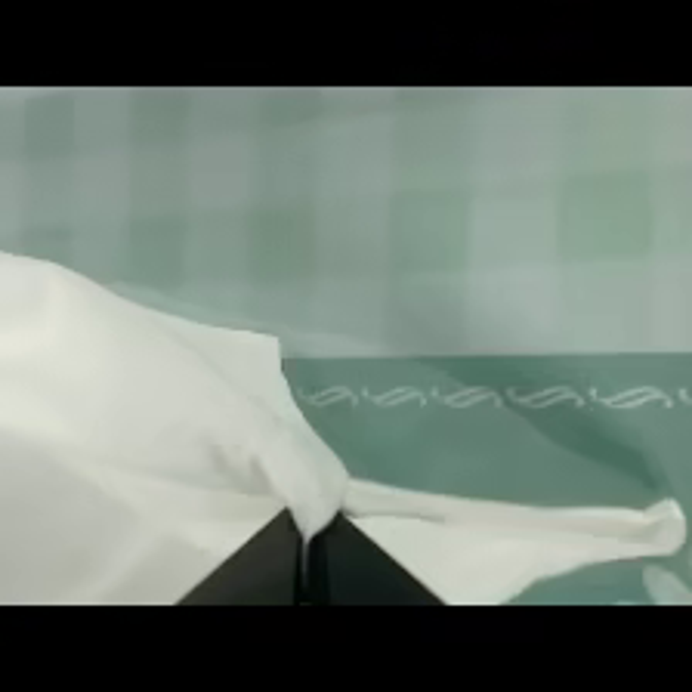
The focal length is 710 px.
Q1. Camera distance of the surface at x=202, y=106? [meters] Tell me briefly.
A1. The surface at x=202, y=106 lies at roughly 0.41 m from the camera.

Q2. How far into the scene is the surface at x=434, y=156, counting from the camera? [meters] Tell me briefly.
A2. The range from the camera to the surface at x=434, y=156 is 0.36 m.

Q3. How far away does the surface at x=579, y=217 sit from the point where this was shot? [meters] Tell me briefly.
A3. From the viewpoint of this photo, the surface at x=579, y=217 is 0.33 m away.

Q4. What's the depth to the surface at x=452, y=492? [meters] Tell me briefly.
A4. The distance between the lens and the surface at x=452, y=492 is 0.35 m.

